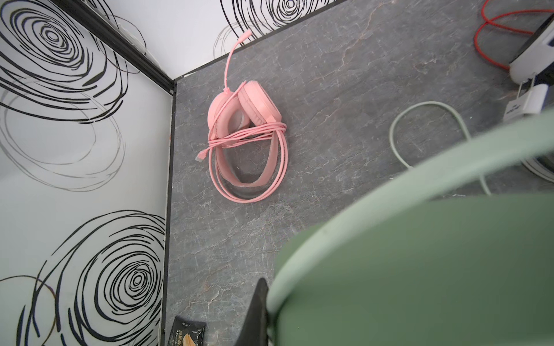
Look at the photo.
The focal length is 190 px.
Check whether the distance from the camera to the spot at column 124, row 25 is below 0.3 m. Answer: No
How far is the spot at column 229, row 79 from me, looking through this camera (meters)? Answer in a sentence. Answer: The camera sees the spot at column 229, row 79 at a depth of 0.525 m.
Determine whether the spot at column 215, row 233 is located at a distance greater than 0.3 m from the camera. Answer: Yes
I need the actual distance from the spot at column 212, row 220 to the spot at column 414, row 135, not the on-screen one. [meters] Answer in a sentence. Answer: The segment joining the spot at column 212, row 220 and the spot at column 414, row 135 has a length of 0.425 m.
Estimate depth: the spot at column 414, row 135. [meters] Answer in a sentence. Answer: In this image, the depth of the spot at column 414, row 135 is roughly 0.335 m.
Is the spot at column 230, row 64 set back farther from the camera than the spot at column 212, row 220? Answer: Yes
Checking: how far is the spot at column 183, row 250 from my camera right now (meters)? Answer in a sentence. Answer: The picture puts the spot at column 183, row 250 at a depth of 0.441 m.
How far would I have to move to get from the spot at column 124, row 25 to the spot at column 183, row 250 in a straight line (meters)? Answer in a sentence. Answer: The spot at column 124, row 25 and the spot at column 183, row 250 sit about 0.558 m from each other.
